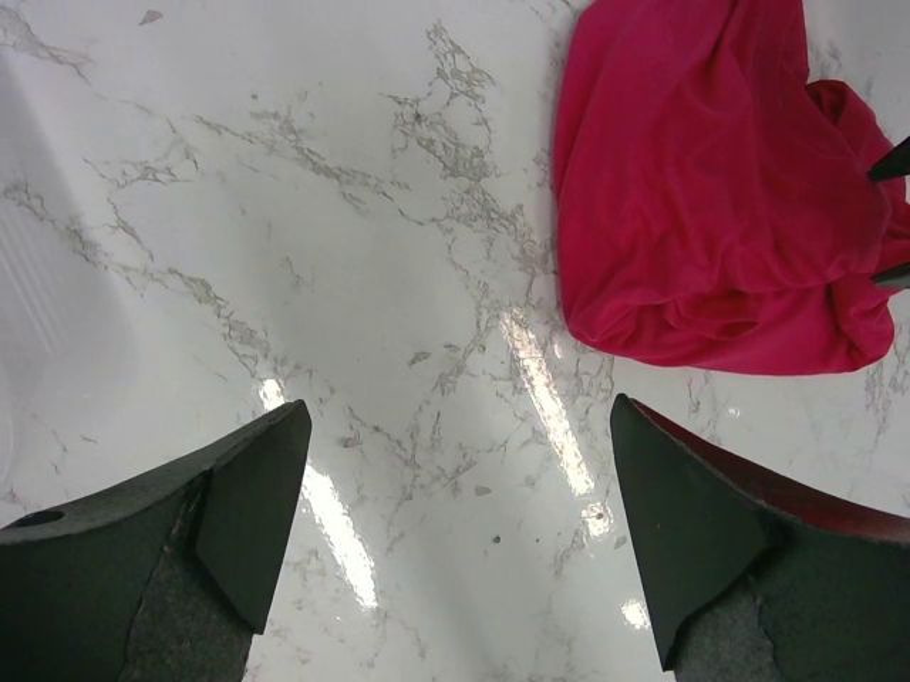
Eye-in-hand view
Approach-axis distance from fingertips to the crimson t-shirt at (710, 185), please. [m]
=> Approximately 0.194 meters.
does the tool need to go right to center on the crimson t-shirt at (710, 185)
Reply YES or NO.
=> YES.
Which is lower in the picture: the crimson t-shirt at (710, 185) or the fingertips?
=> The fingertips.
